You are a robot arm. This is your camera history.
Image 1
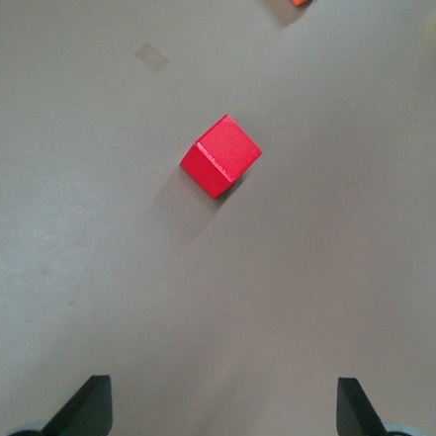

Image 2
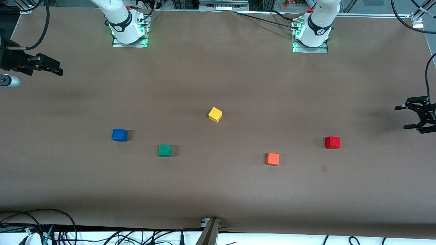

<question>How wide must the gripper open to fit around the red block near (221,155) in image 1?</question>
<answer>Roughly 2.6 inches.</answer>
